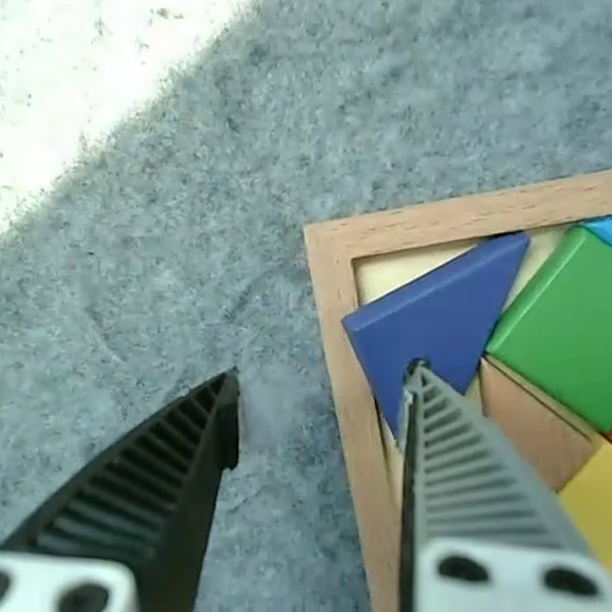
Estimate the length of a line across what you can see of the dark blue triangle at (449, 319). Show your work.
True span ≈ 2.5 cm
Edge pixels: (425, 273), (476, 368)
Span in pixels = sqrt((476 - 425)^2 + (368 - 273)^2) = 108 px
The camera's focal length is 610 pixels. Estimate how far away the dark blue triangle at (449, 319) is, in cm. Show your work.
Distance = focal length * true span / span in pixels = 610 * 2.5 / 108 = 14.1 cm
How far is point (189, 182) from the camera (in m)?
0.155
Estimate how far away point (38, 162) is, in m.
0.160
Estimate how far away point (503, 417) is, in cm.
14.8
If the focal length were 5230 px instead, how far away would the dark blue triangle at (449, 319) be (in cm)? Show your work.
Distance = focal length * true span / span in pixels = 5230 * 2.5 / 108 = 121.1 cm
